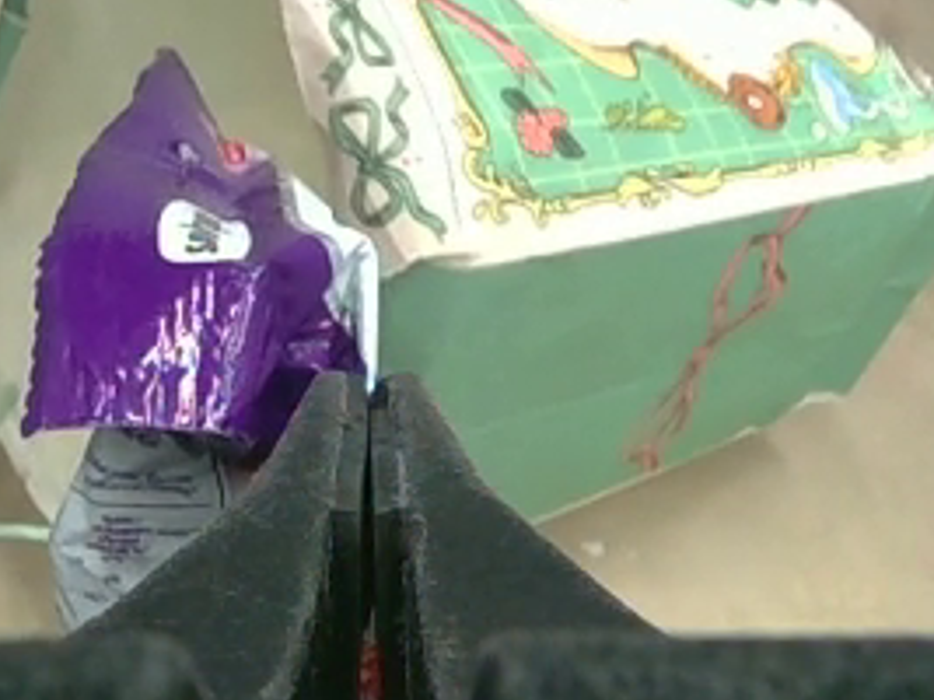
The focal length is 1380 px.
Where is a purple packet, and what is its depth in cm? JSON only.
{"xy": [190, 288], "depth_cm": 14.0}
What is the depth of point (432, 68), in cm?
29.5
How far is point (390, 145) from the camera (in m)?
0.27
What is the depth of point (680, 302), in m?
0.34
